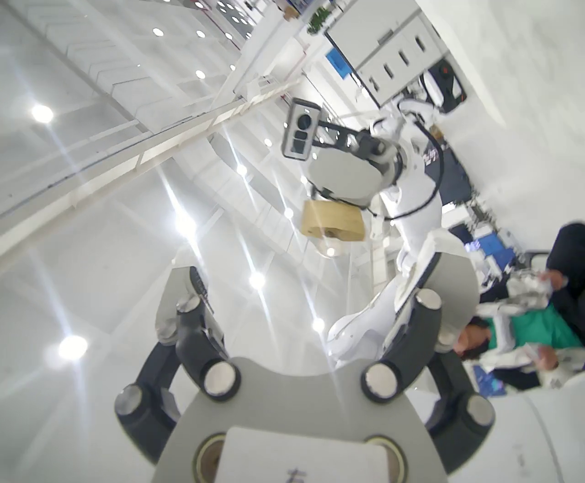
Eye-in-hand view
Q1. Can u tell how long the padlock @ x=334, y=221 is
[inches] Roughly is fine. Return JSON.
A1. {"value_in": 2}

